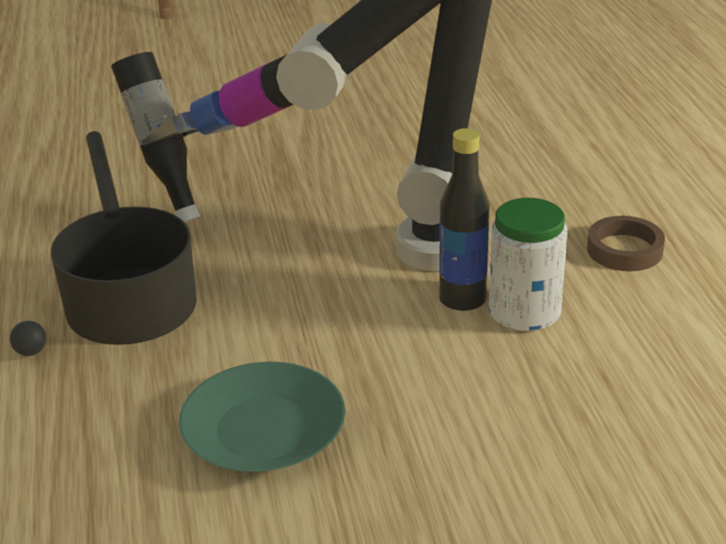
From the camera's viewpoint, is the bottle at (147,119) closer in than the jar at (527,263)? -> nope
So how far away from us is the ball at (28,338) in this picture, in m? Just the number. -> 1.43
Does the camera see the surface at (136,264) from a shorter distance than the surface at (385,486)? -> nope
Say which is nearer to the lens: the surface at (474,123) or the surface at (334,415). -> surface at (334,415)
